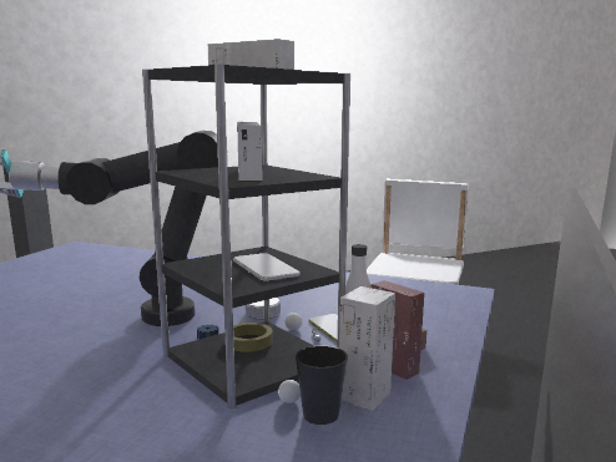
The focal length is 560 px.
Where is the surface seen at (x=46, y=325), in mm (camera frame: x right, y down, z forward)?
(-592, 217, 1310)

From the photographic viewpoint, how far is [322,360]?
94.0 centimetres

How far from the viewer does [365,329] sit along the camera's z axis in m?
0.910

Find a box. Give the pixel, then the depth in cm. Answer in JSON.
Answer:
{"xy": [250, 151], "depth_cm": 94.5}

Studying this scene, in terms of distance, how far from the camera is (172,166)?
49.43 inches

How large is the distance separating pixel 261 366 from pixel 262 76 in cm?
52.5

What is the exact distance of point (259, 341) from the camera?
113.1cm

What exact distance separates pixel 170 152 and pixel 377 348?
643mm

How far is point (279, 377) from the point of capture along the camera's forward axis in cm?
101.7

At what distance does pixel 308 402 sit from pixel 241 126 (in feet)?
1.506

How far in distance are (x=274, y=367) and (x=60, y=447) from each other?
0.378 metres

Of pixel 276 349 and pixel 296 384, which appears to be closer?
pixel 296 384

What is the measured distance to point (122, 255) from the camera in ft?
6.240

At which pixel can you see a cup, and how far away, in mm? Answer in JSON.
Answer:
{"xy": [321, 382], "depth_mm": 867}

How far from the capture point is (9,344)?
3.968 ft

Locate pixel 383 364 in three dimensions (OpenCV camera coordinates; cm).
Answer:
(12.9, 22.9, 94.6)

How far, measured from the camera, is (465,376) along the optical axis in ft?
3.451
